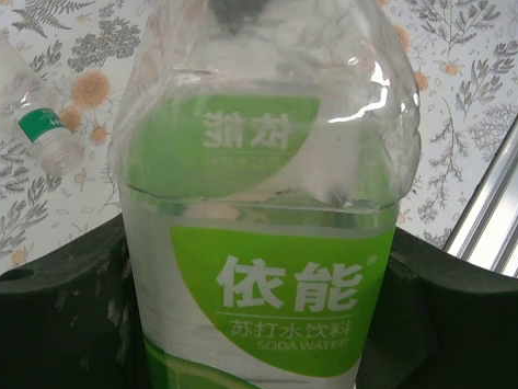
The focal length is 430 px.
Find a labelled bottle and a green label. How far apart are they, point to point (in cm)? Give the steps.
Labelled bottle: pixel (13, 98), depth ~ 39.6 cm
Green label: pixel (292, 298), depth ~ 8.3 cm
Difference across the image ~ 23.8 cm
Depth difference = 39.6 - 8.3 = 31.3 cm
Total distance = sqrt(difference across the image**2 + depth difference**2) = sqrt(23.8**2 + 31.3**2) = 39.3 cm
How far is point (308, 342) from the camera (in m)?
0.088
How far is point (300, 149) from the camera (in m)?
0.078
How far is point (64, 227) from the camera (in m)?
0.409
